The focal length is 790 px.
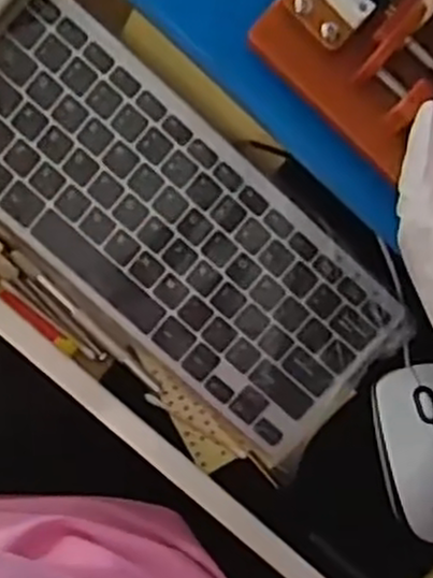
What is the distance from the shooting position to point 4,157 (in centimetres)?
45.9

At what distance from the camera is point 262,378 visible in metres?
0.467

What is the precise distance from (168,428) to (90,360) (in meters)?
0.061

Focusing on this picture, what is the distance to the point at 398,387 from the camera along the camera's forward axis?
0.468 m

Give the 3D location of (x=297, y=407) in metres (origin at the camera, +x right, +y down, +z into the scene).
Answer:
(0.048, 0.071, 0.466)

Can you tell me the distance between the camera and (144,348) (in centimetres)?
46.4

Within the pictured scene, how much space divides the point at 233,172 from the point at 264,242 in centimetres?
4.3

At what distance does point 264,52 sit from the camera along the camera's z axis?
0.406m

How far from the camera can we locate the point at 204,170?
46.3cm

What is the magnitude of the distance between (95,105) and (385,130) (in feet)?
0.539

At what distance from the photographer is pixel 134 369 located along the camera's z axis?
1.522 ft

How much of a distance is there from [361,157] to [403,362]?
0.131m

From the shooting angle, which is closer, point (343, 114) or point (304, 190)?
point (343, 114)

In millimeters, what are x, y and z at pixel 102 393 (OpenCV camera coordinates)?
(-62, 57, 425)

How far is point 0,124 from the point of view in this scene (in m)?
0.459

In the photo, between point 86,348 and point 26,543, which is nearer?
point 26,543

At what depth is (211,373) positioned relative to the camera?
1.534ft

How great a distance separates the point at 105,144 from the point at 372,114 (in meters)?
0.151

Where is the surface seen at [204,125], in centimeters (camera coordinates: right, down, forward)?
(-0.7, -9.2, 46.6)

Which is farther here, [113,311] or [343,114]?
[113,311]
